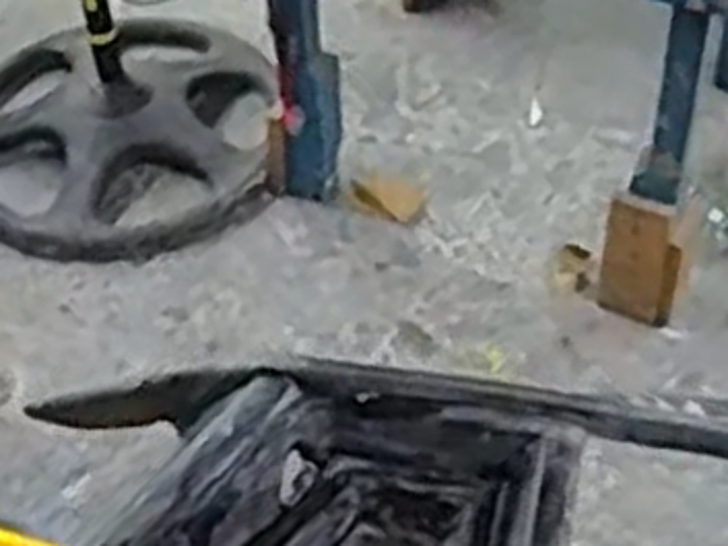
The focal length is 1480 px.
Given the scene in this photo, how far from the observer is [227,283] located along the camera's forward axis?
6.525ft

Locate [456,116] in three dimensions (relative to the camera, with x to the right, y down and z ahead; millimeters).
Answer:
(137, -232, 2167)

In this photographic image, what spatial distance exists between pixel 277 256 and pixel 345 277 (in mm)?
97

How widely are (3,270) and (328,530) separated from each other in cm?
139.6

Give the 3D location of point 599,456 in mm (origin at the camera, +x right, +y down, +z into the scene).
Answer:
(272, 210, 1726)

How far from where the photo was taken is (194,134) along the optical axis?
2082 mm

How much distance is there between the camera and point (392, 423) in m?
0.68

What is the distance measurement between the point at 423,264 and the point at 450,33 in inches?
18.57

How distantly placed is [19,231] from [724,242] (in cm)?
95.4

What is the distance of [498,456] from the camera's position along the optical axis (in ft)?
2.21

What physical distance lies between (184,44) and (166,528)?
163.0 centimetres

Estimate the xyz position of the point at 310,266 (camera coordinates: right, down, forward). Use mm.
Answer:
(-72, -10, 1998)

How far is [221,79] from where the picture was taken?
88.01 inches

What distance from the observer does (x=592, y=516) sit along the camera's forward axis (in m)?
1.68

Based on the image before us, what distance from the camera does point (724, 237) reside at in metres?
1.97

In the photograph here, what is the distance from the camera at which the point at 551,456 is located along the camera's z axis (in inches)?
25.69

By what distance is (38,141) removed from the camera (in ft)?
6.92
